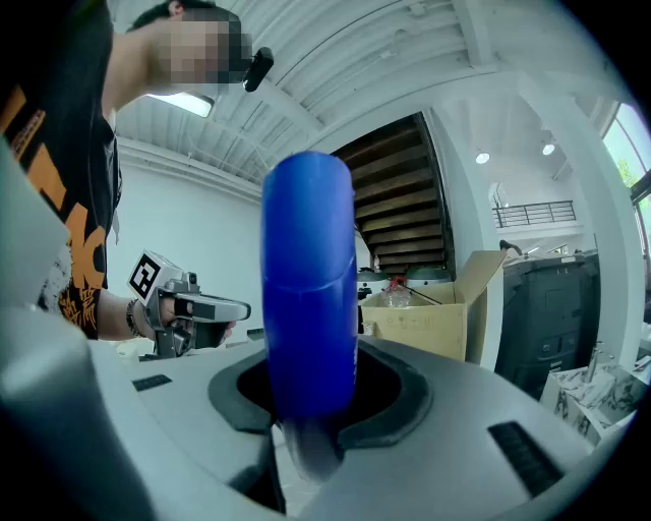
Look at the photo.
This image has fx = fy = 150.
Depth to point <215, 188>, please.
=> 2.05 meters
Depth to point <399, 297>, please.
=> 1.01 meters
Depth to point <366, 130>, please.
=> 1.25 meters
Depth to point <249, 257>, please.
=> 2.46 meters
